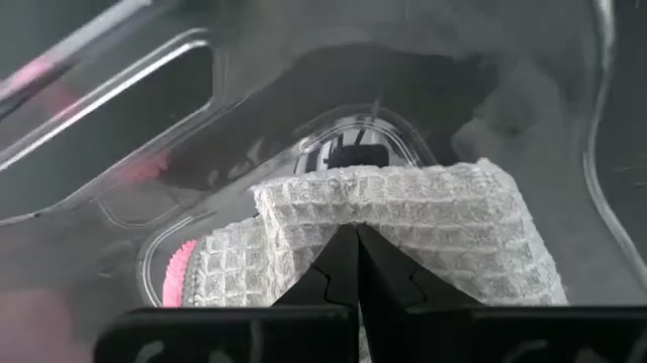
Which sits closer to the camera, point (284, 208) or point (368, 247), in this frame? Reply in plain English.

The nearer to the camera, of point (284, 208) and point (368, 247), is point (368, 247).

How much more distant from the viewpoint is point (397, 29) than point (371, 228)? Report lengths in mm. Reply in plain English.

How much farther point (397, 29) is than point (371, 228) from the camera: 38 mm.

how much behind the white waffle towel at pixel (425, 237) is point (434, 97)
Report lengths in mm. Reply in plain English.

Depth-wise, point (434, 97) exceeds the white waffle towel at pixel (425, 237) by 33 mm.

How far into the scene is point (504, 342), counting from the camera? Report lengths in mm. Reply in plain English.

Point (504, 342) lies at roughly 36 mm from the camera.

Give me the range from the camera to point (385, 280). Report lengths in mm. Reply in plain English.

Along the camera's viewing axis, point (385, 280) is 70 mm out.

